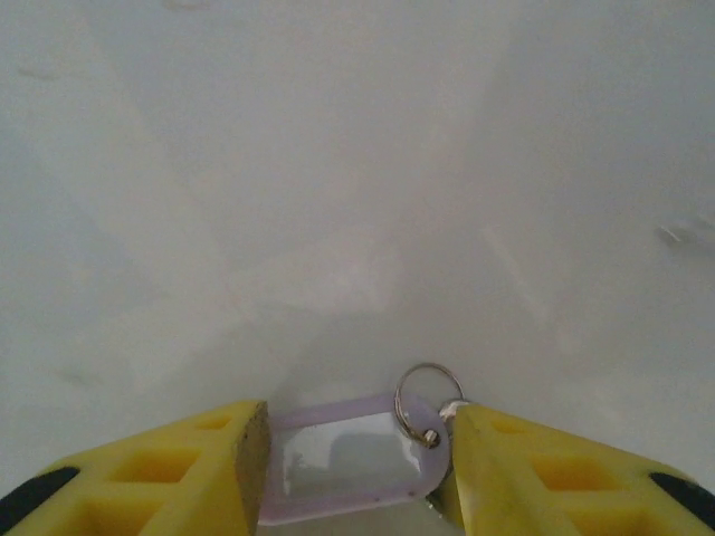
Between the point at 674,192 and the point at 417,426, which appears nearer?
the point at 417,426

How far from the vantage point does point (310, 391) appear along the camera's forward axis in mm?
103

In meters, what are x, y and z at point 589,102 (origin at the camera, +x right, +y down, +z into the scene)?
(0.078, -0.055, 0.144)

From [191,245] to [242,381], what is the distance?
0.040 meters

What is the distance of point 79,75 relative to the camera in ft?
0.476

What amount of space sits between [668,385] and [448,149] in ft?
0.281

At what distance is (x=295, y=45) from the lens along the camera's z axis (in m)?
0.153

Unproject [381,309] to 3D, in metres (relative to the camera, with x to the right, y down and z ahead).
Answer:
(0.007, 0.011, 0.112)

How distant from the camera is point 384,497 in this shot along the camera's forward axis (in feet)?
0.308

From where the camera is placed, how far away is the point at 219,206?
0.124 m

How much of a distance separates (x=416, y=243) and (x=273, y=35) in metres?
0.096

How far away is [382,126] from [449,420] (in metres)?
0.089

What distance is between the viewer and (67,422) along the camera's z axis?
9.9 centimetres

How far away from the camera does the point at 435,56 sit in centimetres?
15.2

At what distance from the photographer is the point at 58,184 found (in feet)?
0.415

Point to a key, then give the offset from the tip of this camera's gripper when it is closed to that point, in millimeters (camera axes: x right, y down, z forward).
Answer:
[341, 452], offset (-4, 8, 4)

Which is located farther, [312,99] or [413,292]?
[312,99]

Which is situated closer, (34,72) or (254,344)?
(254,344)
